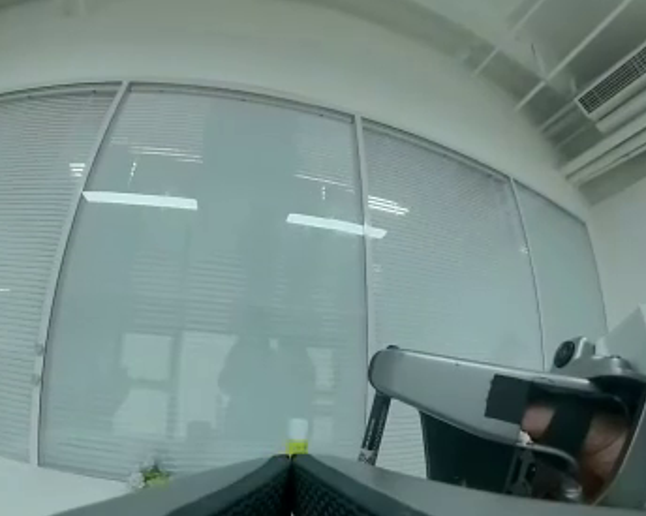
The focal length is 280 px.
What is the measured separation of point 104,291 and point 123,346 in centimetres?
19.0

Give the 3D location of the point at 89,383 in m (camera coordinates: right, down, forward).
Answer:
(-0.688, 0.344, 0.606)

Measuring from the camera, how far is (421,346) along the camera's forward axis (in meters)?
1.046

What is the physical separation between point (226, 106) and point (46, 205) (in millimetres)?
840

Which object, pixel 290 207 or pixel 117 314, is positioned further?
pixel 290 207

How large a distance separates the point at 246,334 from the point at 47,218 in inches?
32.76

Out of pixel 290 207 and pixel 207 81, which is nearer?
pixel 290 207

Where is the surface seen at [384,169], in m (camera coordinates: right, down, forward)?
(0.283, -0.411, 1.335)

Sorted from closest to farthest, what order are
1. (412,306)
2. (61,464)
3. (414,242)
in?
1. (61,464)
2. (412,306)
3. (414,242)

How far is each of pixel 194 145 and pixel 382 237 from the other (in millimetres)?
829

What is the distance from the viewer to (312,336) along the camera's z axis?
907mm

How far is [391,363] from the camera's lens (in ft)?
0.482

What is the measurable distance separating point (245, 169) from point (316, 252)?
0.427 metres

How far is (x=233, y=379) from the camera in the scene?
767mm

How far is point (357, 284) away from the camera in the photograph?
1044 millimetres

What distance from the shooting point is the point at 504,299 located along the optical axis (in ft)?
4.335

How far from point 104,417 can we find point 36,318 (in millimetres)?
393

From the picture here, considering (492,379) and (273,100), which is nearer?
(492,379)

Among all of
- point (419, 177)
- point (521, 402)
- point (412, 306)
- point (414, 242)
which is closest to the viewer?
point (521, 402)

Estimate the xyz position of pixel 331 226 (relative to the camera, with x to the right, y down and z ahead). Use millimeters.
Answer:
(33, -123, 1105)

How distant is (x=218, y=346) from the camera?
792 mm

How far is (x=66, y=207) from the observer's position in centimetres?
77.7

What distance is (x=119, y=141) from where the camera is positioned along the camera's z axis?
953 millimetres
